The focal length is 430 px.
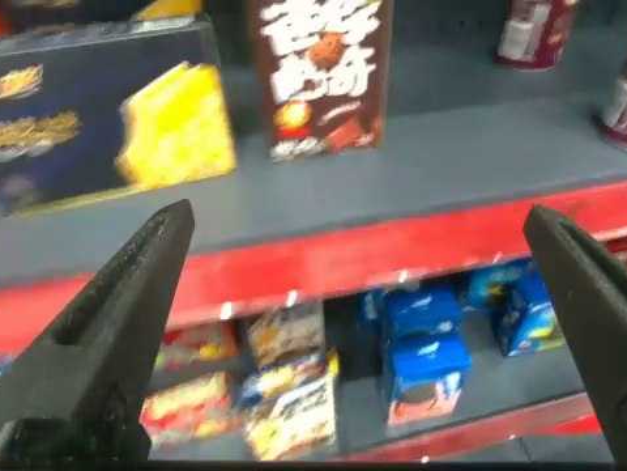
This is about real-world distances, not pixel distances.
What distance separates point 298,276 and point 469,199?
0.446ft

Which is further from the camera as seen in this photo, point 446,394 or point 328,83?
point 446,394

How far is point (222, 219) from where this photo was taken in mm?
296

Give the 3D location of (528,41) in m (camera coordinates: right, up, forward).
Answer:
(0.218, 0.197, 0.433)

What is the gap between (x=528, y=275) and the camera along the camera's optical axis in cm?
63.9

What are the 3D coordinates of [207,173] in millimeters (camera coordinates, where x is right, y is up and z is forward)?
(-80, 47, 326)

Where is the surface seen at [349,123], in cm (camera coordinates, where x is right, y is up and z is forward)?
(2.8, 8.7, 33.6)

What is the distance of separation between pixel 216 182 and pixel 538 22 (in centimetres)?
35.1

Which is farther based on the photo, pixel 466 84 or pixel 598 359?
pixel 466 84

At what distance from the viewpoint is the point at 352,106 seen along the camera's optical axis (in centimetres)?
32.6

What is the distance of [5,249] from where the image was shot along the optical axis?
0.283 meters

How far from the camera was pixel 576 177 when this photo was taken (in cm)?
32.5

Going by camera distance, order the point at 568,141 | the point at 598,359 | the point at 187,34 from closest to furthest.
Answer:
the point at 598,359 → the point at 187,34 → the point at 568,141

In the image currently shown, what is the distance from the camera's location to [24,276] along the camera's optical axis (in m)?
0.268

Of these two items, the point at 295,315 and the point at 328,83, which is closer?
the point at 328,83

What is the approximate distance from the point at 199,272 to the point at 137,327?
7.50 inches

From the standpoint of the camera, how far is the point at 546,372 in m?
0.659

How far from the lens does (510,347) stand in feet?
2.184

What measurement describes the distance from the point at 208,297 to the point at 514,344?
1.817 feet

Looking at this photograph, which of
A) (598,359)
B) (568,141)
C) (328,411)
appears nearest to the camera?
(598,359)

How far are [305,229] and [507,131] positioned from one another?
212 millimetres

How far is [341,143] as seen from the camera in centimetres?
34.6

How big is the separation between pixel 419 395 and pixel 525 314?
0.671 ft
